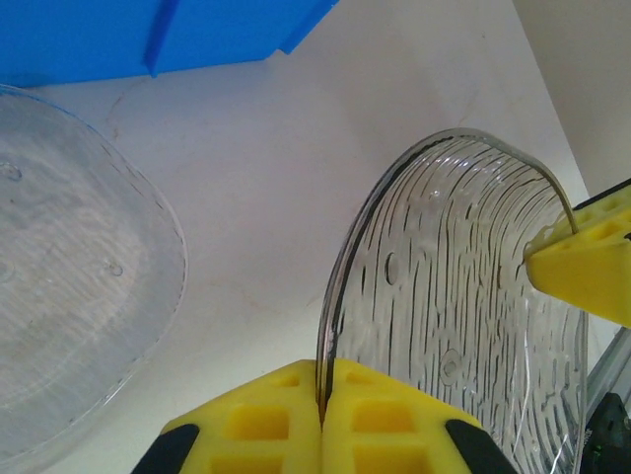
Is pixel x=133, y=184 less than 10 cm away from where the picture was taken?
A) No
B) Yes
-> A
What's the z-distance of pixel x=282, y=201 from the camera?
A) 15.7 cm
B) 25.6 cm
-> B
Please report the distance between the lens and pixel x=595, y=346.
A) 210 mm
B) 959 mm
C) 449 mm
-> C
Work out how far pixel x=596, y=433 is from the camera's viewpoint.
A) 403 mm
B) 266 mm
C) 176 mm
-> A
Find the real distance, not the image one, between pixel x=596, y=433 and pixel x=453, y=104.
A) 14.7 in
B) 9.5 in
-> A
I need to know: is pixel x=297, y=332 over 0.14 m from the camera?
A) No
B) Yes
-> B
